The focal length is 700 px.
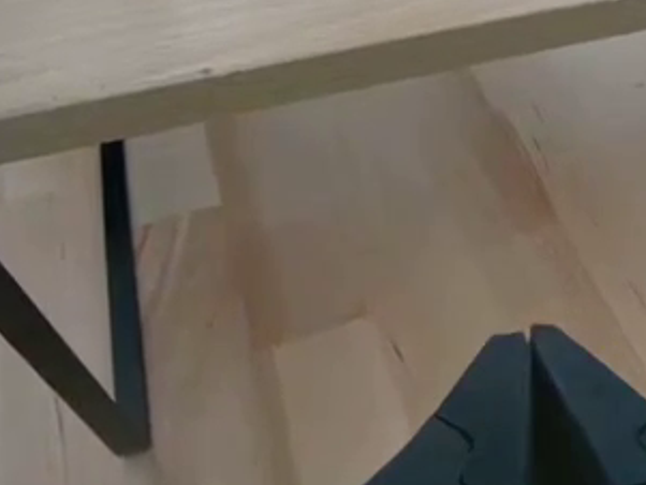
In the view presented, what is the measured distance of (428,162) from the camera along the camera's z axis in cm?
32.7

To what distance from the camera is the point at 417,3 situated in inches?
6.36

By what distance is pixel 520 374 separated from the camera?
8.2 centimetres

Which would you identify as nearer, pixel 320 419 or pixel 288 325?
pixel 320 419

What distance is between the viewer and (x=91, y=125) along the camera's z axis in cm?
15.5

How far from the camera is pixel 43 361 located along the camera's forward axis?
0.208 m

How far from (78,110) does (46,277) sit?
179mm

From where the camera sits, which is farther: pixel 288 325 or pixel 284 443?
pixel 288 325

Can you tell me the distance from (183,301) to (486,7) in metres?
0.185

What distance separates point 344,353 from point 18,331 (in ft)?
0.382

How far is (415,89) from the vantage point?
0.360 metres

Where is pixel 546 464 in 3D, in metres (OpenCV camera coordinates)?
(0.027, 0.027, 0.081)

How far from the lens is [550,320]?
0.267 metres

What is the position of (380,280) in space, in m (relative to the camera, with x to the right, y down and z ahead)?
(0.025, 0.016, 0.290)

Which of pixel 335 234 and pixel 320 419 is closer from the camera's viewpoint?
pixel 320 419

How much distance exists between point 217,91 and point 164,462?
0.503 feet

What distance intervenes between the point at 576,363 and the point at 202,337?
217 millimetres

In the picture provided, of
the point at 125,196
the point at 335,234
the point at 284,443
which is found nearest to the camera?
the point at 284,443

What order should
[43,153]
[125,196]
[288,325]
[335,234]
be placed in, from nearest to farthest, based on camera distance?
1. [43,153]
2. [288,325]
3. [335,234]
4. [125,196]

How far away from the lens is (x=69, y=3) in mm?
173

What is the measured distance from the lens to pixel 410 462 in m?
0.063

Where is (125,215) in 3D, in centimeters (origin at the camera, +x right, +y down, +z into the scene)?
(-8.4, -1.2, 32.8)

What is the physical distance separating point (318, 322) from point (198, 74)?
0.486 feet
